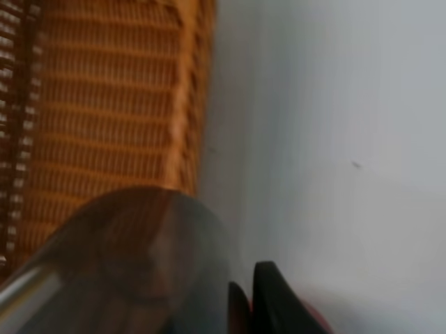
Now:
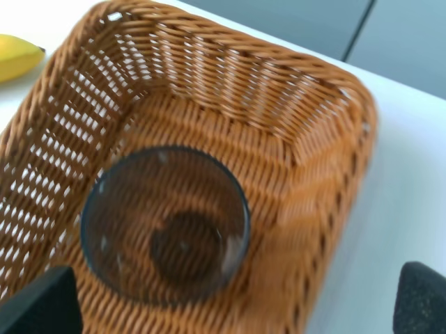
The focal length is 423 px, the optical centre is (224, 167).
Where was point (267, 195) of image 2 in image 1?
[168, 59]
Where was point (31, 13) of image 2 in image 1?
out of view
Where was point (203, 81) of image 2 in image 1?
out of view
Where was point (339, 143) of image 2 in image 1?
out of view
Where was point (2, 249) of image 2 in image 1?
out of view
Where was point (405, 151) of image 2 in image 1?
out of view
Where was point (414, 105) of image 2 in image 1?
out of view
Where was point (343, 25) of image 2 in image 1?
out of view
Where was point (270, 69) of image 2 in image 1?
out of view
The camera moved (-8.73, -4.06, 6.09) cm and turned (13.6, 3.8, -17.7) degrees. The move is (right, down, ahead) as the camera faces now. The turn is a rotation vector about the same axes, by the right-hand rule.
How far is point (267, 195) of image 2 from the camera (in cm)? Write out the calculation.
In image 1: (168, 59)
Lens distortion: small
Without the rotation = (168, 59) rotated by (-13.6, -3.8, 17.7) degrees = (162, 144)
Shift in x = 162 - 267 = -105 px
Pixels from centre = 162 - 224 = -62 px
Depth = (focal length * move right - pixels from centre * move ahead) / shift = (423 * (-8.73) - (-62) * 6.09) / (-105) = (-3692.79 - (-377.58)) / (-105) = -3315.21 / (-105) = 31.6 cm
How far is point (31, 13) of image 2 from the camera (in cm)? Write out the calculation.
In image 1: out of view, so can't triangulate
Depth by eye: about 38.3 cm
